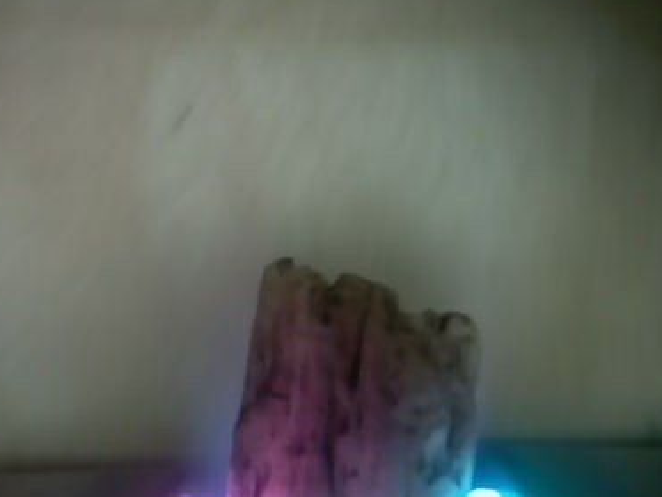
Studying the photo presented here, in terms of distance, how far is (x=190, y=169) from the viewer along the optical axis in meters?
0.08

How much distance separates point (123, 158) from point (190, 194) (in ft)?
0.03

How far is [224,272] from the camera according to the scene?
0.254ft

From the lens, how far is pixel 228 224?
7.8 cm

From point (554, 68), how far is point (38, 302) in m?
0.08

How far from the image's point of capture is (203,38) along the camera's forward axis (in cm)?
7.9

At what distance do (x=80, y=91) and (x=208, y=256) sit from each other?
0.03 meters

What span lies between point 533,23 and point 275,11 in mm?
35

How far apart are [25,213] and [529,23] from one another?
0.07 m

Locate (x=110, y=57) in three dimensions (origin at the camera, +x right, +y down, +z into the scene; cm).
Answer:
(-2.9, -2.6, 7.9)

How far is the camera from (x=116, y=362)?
0.08 meters

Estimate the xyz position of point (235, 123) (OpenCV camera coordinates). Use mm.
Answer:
(-13, -17, 79)

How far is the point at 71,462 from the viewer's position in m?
0.07

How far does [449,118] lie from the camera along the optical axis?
80 millimetres

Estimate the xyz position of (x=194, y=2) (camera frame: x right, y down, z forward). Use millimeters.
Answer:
(-18, -33, 80)

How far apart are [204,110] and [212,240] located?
17mm

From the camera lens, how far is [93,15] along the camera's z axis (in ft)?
0.26

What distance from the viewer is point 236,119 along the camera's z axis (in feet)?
0.26
